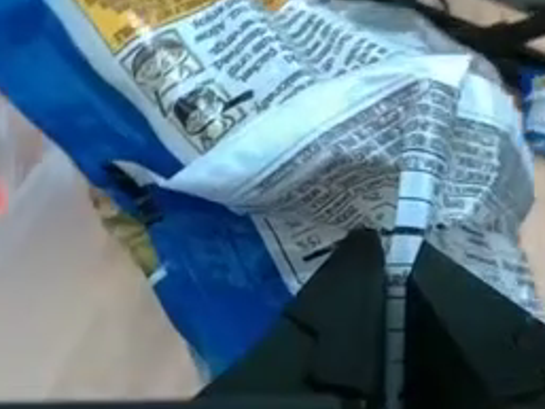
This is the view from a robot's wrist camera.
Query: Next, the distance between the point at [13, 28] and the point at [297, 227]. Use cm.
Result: 7.4
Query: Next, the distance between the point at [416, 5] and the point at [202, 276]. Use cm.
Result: 71.0
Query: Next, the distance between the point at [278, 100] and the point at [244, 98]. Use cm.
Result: 0.7
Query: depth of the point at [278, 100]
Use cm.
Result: 12.6
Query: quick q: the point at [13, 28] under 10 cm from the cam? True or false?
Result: false
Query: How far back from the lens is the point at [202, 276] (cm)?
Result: 13.7
